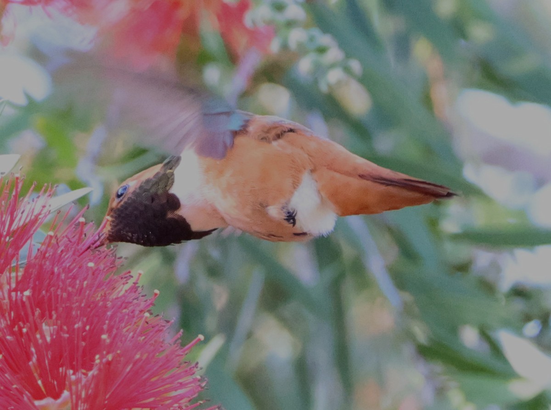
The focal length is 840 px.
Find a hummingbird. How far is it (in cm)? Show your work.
Position in the image: (241, 174)
Edges: (123, 182), (451, 196)
Span in pixels = sqrt((451 - 123)^2 + (196 - 182)^2) = 328 px
Actual span ≈ 6.5 cm
Depth = focal length * actual span / span in pixels = 840 * 6.5 / 328 = 16.6 cm
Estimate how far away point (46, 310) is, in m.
0.15
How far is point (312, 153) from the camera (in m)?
0.17
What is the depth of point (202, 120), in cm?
16.1
